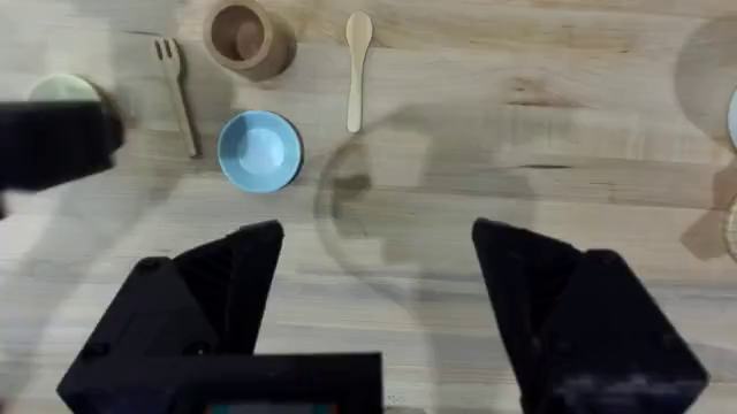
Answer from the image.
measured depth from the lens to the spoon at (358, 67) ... 399 mm
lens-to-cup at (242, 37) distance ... 383 mm
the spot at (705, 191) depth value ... 419 mm
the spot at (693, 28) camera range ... 399 mm
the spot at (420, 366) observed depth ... 443 mm
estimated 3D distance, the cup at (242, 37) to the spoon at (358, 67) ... 109 mm
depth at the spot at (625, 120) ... 410 mm
